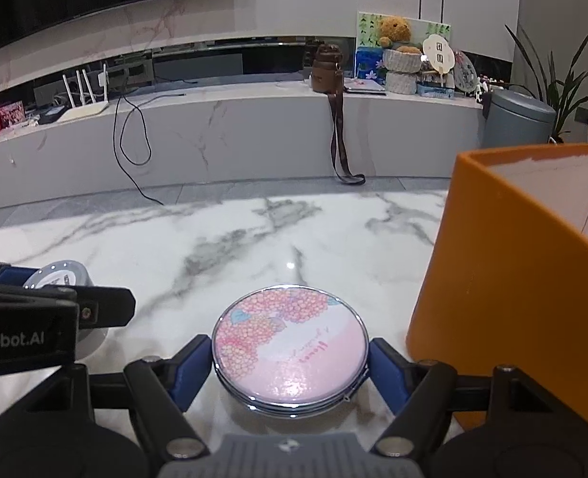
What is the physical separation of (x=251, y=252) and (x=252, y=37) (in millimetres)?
1212

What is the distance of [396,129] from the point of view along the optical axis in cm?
117.3

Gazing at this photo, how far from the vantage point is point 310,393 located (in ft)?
0.38

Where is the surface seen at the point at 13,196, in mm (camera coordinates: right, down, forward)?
(-1194, -204, 1172)

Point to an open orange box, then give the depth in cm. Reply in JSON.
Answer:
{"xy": [550, 272], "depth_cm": 9.4}

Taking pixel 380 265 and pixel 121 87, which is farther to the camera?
pixel 121 87

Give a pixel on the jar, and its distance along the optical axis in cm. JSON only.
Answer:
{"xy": [58, 275], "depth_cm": 13.8}

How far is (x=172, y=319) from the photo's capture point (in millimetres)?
211

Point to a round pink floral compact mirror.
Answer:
(290,349)

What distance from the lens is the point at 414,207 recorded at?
31.9 centimetres

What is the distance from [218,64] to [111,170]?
57.9 centimetres

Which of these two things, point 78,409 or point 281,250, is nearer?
point 78,409

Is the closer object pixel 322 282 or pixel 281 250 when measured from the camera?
pixel 322 282

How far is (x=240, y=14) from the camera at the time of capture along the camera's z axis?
1133mm

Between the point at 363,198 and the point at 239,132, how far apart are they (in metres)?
0.91

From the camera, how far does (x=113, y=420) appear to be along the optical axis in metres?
0.15

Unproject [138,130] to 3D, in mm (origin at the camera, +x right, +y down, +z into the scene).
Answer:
(-528, -376, 1106)

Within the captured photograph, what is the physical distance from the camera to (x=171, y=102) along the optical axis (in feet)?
3.62

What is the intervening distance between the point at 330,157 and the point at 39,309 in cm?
119.5

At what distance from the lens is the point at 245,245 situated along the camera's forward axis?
0.27 m
